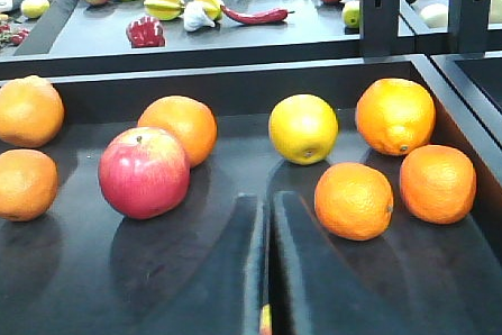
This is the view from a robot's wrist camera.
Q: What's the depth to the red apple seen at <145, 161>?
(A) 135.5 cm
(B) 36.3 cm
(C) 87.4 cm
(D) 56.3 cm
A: D
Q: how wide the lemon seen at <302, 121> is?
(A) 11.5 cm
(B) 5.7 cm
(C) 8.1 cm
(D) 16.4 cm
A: C
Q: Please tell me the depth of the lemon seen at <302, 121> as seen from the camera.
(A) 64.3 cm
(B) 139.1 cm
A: A
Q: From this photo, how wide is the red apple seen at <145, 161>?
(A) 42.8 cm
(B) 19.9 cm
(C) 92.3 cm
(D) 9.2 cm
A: D
